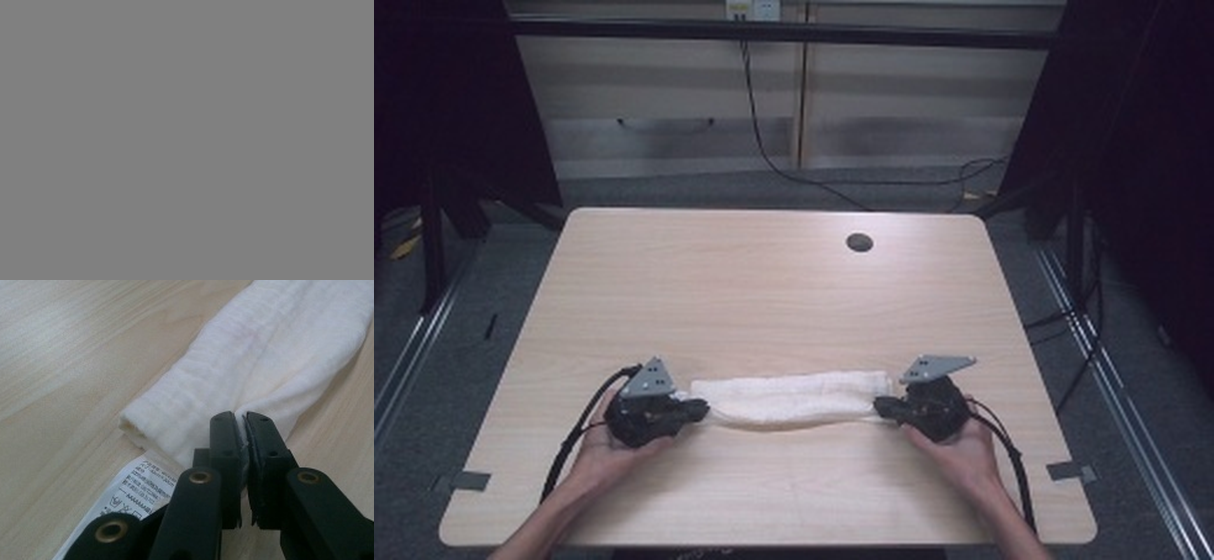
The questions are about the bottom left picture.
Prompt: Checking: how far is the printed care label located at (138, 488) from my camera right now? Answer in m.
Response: Approx. 0.096 metres.

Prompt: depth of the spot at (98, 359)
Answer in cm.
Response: Approx. 15.3 centimetres.

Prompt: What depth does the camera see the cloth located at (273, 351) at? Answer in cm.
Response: Approx. 14.8 centimetres.

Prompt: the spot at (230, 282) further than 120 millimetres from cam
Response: Yep.

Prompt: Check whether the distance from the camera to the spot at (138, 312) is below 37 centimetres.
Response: Yep.

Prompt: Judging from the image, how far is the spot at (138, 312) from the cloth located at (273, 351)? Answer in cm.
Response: Approx. 8.9 centimetres.

